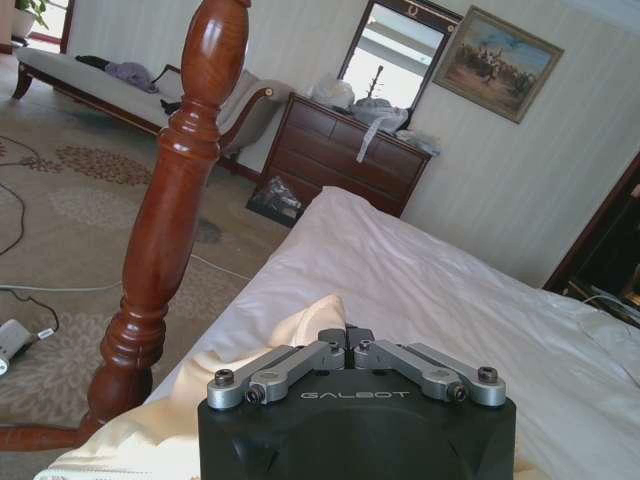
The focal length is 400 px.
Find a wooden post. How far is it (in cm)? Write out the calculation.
Location: (161, 244)
Edge pixels: (138, 215), (195, 231)
Apparent size = sqrt((195 - 138)^2 + (231 - 215)^2) = 59 px
Physical size: about 8.6 cm
Distance from the camera = focal length * physical size / apparent size = 400 * 8.6 / 59 = 58.3 cm
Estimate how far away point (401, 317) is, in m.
0.810
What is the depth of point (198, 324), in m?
1.534
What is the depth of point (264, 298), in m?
0.690
